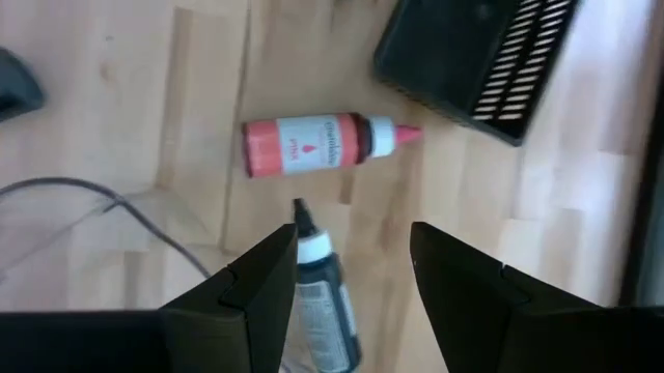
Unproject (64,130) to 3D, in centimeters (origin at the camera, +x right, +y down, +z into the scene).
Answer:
(-16.0, -3.3, 20.2)

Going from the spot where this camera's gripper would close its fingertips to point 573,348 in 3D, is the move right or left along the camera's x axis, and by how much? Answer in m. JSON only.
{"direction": "right", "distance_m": 0.023}

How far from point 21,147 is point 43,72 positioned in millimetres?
46

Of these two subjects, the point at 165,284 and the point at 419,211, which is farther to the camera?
the point at 419,211

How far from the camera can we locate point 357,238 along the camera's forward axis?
0.833 feet

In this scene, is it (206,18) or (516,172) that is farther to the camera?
(516,172)

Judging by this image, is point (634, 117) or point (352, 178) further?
point (634, 117)

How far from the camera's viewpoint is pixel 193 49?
0.213 meters

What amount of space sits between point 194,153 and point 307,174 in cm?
7.6

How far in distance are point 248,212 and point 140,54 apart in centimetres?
11.9

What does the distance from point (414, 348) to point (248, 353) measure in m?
0.254

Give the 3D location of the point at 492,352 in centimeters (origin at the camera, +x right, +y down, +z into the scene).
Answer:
(3.1, 3.3, 6.5)

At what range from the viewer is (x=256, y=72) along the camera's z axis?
8.79 inches

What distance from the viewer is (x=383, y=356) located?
27.0cm

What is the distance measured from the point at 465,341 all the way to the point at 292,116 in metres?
0.186

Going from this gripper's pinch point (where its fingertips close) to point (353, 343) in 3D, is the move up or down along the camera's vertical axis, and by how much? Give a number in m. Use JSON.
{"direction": "down", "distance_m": 0.090}

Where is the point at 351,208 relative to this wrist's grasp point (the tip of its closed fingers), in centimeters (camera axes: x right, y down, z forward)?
(0.4, -0.1, 14.1)

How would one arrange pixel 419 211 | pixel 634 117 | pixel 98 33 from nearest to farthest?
1. pixel 98 33
2. pixel 419 211
3. pixel 634 117

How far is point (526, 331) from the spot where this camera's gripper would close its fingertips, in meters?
0.058

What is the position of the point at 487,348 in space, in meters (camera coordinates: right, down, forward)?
(0.031, 0.033, 0.067)

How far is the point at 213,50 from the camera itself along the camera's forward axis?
215 mm

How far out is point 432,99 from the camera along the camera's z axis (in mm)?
213

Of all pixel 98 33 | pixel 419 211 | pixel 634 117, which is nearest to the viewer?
pixel 98 33

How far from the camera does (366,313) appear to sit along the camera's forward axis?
0.262m

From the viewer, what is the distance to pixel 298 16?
22.6 cm

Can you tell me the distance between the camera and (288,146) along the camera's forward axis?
20.0 cm
